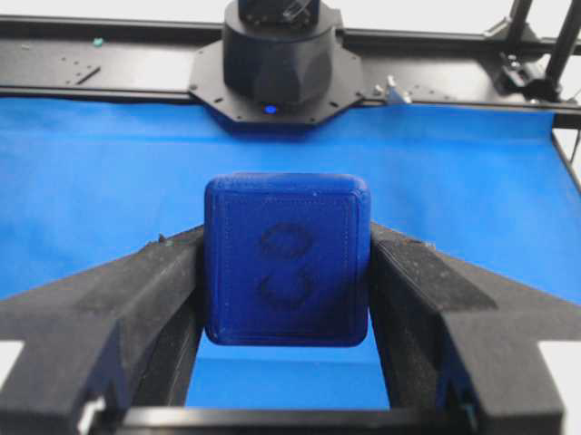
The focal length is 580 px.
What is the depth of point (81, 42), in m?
0.772
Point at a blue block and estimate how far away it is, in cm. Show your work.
Location: (287, 236)
Endpoints: (287, 174), (287, 344)
Size in the image = 344 − 174 = 170 px
Physical size ≈ 4.0 cm
Depth = focal length × physical size ÷ size in the image = 580 × 4.0 ÷ 170 = 13.6 cm
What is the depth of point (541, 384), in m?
0.086
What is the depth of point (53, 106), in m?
0.638
